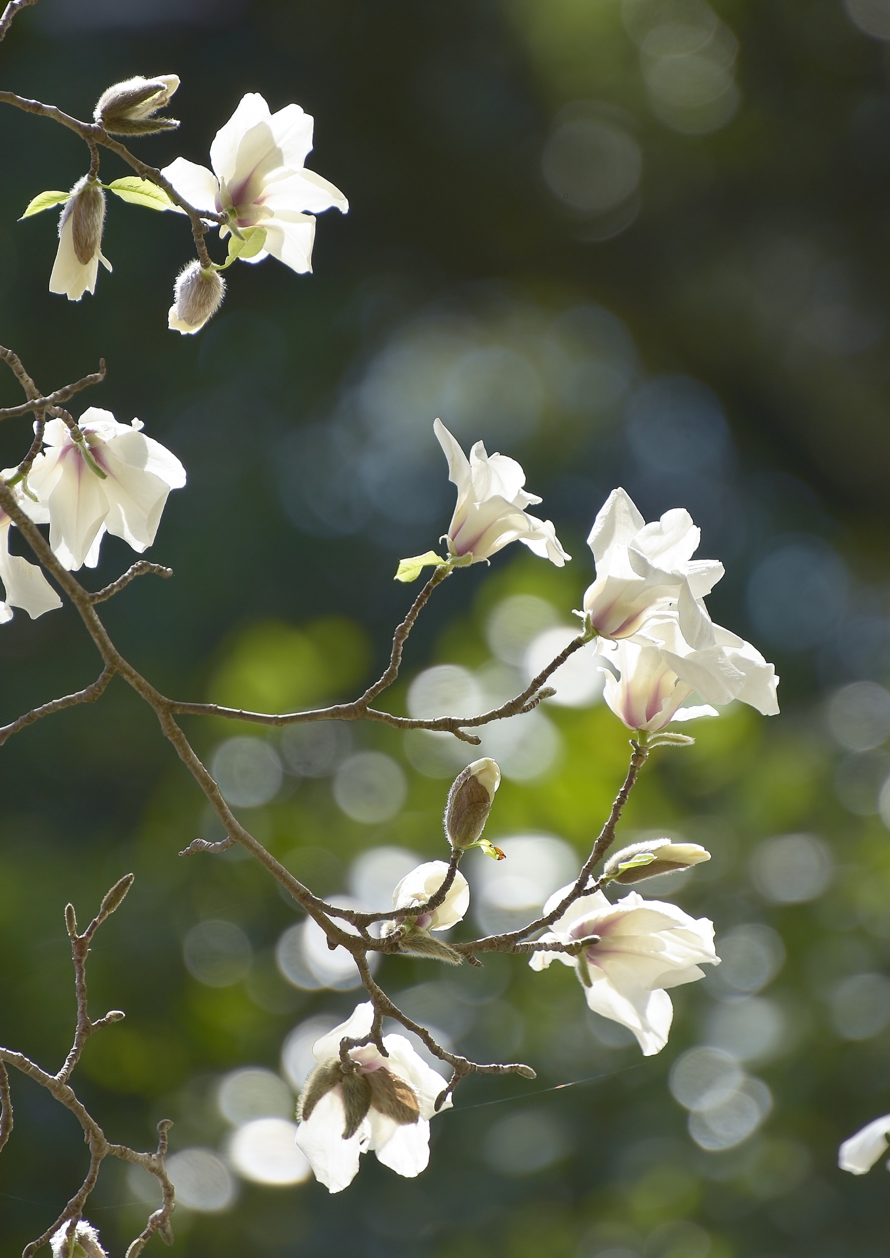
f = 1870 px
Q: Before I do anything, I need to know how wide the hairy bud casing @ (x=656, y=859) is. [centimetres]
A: 1.4
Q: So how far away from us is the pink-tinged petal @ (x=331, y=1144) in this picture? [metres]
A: 0.730
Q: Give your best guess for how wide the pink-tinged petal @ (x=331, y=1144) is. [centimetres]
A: 2.8
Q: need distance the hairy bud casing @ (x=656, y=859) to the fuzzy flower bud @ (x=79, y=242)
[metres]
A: 0.330
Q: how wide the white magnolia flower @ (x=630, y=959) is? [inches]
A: 2.6
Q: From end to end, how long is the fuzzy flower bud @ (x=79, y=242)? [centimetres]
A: 4.9
